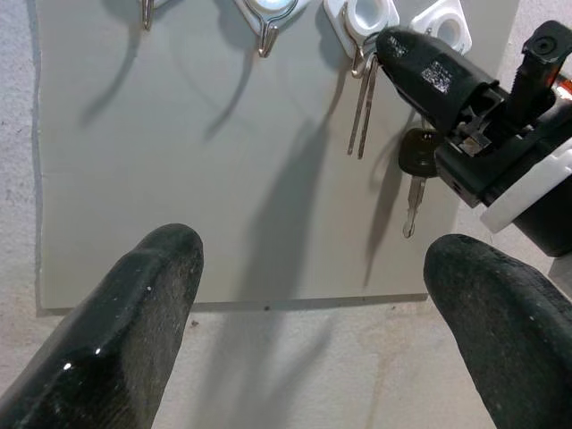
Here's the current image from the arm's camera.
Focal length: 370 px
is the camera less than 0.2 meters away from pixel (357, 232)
no
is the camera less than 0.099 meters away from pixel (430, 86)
no
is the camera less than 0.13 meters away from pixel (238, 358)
no
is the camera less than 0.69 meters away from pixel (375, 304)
yes
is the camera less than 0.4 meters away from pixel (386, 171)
yes
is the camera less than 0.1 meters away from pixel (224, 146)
no
